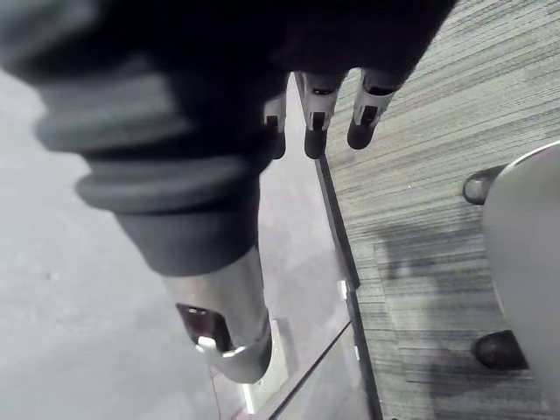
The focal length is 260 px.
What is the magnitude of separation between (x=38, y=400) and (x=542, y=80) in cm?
77.2

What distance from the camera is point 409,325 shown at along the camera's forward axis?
587mm

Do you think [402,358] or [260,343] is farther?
[402,358]

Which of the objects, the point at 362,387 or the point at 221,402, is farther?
the point at 362,387

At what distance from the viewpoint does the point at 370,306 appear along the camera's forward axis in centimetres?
63.2

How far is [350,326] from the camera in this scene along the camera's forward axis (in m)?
0.608

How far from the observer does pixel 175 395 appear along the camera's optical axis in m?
0.239

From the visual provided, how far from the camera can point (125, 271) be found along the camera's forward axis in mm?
226

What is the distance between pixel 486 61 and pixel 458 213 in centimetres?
29.1

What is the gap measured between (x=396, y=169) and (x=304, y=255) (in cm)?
29.3

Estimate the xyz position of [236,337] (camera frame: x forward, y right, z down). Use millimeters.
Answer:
(72, -10, 32)

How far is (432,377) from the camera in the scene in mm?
567

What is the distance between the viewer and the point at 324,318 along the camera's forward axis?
51.1 centimetres

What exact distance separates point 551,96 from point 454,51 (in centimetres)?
18.8

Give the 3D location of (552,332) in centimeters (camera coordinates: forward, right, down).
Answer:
(13.5, 14.8, 6.1)

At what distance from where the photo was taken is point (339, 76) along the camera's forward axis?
113mm

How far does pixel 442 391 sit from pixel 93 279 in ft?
2.279

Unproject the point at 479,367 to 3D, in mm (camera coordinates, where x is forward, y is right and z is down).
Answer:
(521, 414, 298)

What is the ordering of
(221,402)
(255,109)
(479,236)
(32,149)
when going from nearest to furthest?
(255,109)
(32,149)
(221,402)
(479,236)

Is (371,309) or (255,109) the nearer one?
(255,109)

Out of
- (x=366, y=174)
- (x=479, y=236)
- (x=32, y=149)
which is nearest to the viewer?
(x=32, y=149)

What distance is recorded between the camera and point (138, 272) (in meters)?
0.236

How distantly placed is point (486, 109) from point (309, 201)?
0.373 meters
